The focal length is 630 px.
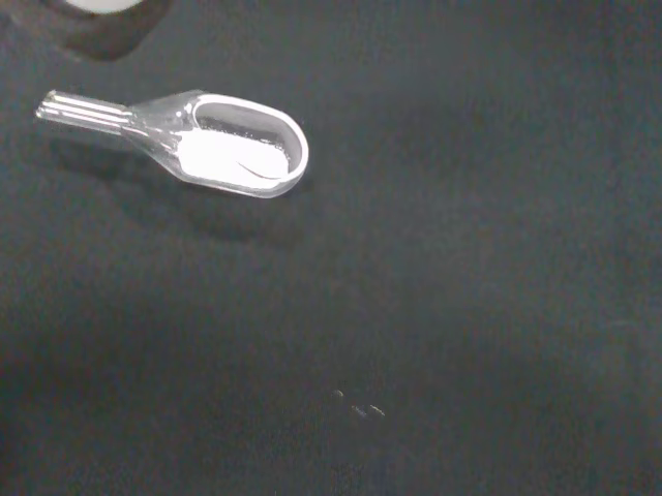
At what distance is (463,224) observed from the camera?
259 mm

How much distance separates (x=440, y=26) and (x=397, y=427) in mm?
194

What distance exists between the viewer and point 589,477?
0.726 ft

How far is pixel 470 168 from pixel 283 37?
0.106 m

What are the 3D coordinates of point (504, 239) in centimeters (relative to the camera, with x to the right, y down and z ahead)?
(6.9, -0.4, 25.8)

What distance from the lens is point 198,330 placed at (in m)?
0.227

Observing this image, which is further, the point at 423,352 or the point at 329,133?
the point at 329,133

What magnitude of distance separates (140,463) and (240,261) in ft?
0.256

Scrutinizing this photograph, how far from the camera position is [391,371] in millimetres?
227

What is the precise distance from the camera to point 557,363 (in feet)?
0.775

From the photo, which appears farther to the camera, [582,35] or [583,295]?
[582,35]

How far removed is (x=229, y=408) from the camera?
0.216 m

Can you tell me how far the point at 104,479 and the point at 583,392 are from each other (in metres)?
0.169

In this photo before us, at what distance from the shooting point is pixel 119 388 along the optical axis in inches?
8.54

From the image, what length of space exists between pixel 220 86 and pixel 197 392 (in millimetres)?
135

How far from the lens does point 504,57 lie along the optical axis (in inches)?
11.93

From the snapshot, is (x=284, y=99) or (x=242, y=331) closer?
(x=242, y=331)

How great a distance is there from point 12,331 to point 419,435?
0.145 meters

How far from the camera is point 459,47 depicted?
303mm

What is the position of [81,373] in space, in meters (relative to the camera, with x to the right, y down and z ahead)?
(-0.086, 0.043, 0.218)

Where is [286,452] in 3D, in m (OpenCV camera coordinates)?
(-0.016, 0.068, 0.211)
